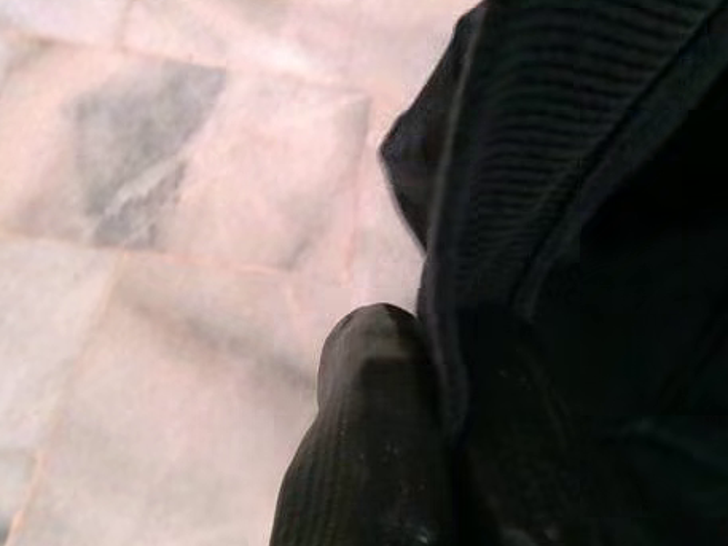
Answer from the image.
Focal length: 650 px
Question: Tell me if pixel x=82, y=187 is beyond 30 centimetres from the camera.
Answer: Yes.

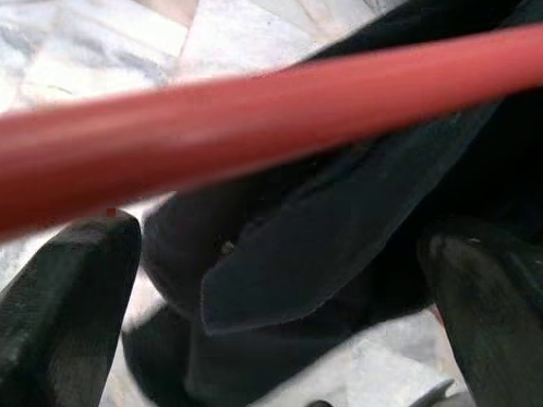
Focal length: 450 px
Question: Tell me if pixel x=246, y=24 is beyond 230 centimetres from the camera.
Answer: No.

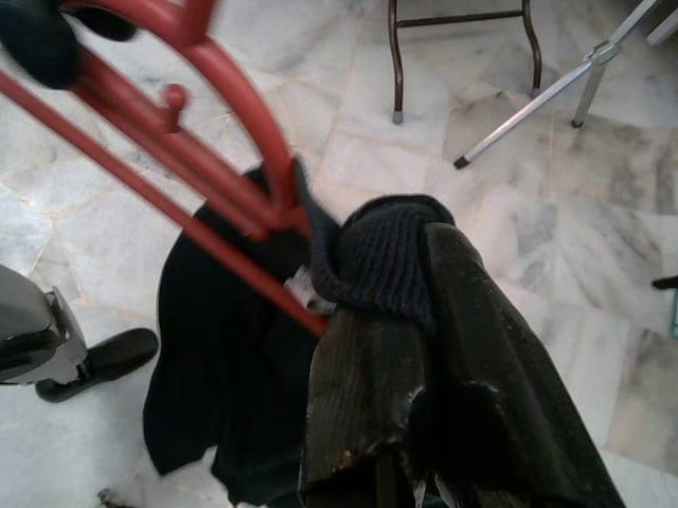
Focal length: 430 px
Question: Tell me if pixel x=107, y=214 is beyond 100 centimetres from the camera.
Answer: No.

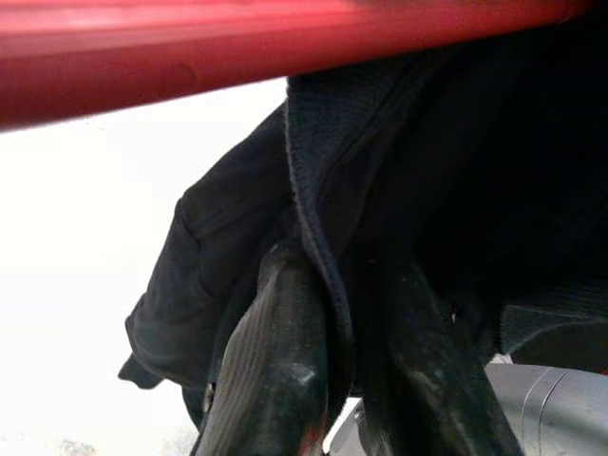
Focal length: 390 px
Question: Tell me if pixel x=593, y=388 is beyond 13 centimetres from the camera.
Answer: Yes.

